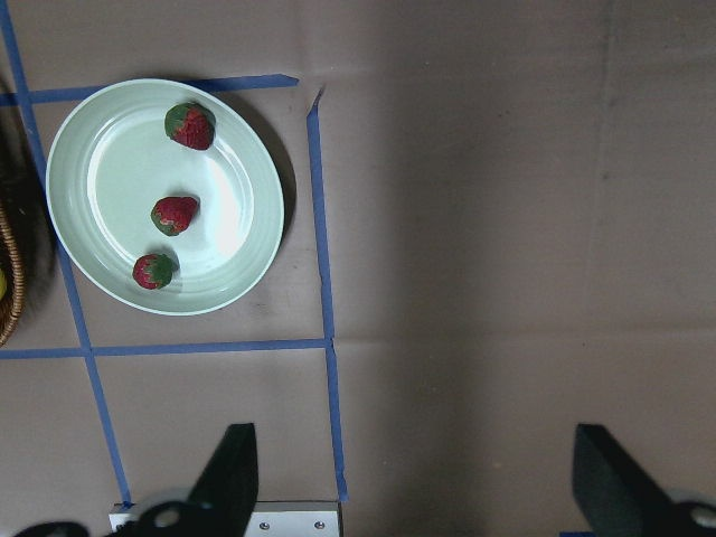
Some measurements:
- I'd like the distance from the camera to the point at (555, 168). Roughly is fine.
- 44 cm
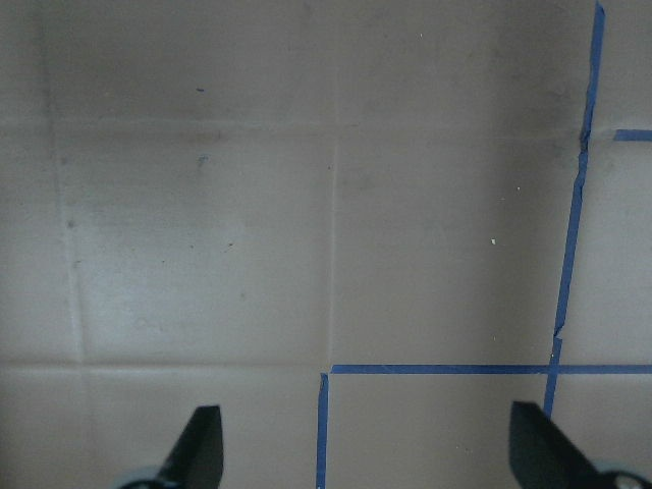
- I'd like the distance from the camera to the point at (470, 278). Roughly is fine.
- 46 cm
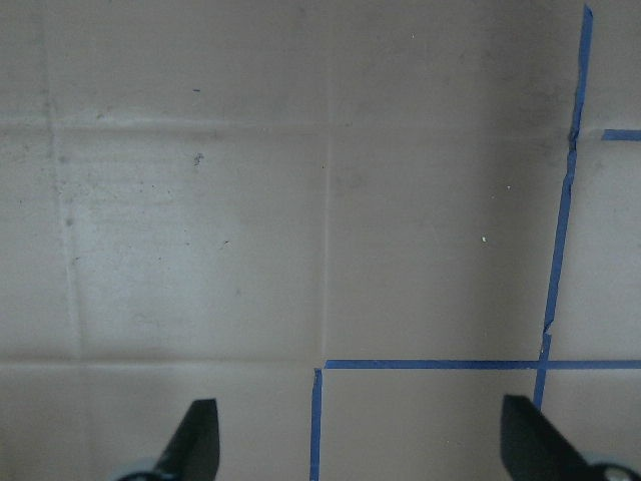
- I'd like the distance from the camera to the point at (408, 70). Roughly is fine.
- 42 cm
